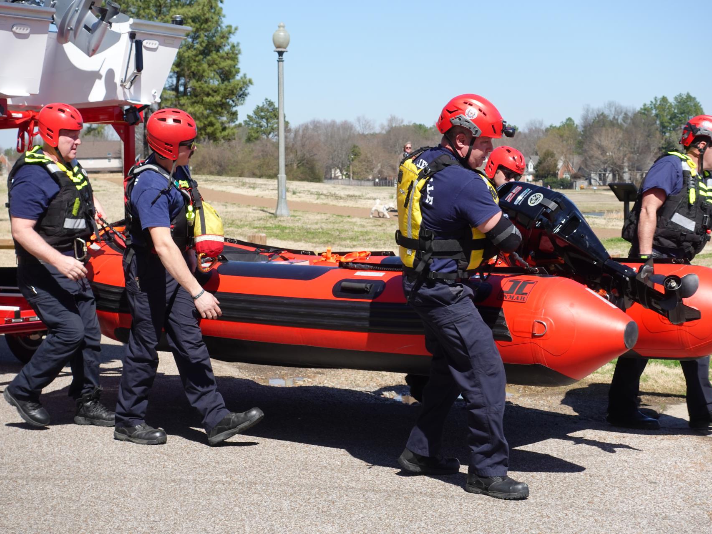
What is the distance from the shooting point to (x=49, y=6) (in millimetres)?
6769

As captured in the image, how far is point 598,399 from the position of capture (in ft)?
21.3

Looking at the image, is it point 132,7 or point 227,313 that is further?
point 132,7

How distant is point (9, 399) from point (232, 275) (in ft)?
5.26

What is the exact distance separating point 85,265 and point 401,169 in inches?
108

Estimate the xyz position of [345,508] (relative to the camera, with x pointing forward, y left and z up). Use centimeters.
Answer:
(403, 5, -113)

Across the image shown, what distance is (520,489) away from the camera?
4.17 m

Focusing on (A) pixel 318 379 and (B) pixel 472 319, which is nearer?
(B) pixel 472 319

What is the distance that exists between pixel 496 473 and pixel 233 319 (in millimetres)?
2012

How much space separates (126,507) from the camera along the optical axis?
4.02 meters

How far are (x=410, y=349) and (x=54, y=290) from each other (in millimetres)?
2281

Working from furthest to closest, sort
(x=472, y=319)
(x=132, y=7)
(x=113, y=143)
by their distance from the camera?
(x=113, y=143) > (x=132, y=7) > (x=472, y=319)

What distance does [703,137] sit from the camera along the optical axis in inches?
222

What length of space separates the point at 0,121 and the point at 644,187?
4.94m

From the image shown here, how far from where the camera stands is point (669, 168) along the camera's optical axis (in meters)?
5.54

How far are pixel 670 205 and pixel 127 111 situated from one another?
4.35 meters

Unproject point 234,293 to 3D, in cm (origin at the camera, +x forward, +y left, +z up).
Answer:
(546, 78, -17)

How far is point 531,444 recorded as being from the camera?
5.20 m

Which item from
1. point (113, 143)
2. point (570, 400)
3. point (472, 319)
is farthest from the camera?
point (113, 143)

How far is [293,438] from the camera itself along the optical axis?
5324mm

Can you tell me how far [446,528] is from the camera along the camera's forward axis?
380 centimetres

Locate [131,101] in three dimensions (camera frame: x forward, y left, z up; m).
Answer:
(7.14, 1.88, 1.39)

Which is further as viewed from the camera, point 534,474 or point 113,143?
point 113,143
